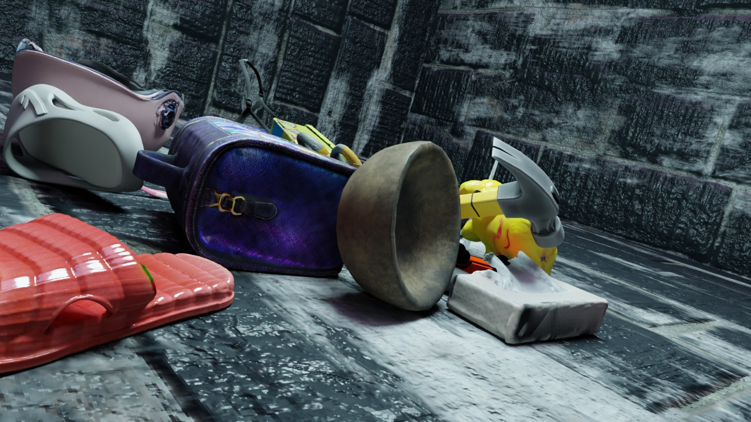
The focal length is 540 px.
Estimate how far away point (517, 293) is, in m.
0.55
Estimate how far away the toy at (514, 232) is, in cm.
77.2
